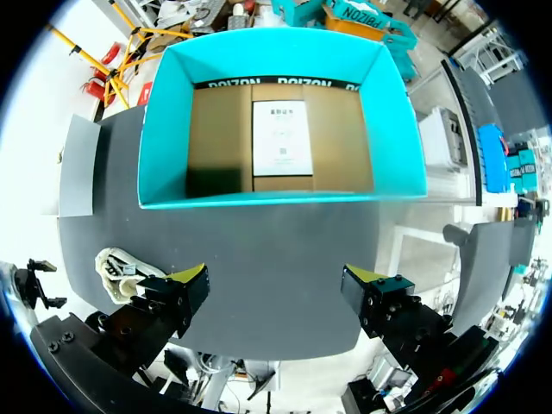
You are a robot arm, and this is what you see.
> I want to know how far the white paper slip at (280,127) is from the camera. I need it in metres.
approximately 0.344 m
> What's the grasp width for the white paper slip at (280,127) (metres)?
approximately 0.112 m
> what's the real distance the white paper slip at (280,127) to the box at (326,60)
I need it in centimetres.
approximately 17.1 cm
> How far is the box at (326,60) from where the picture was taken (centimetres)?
approximately 26.1 cm
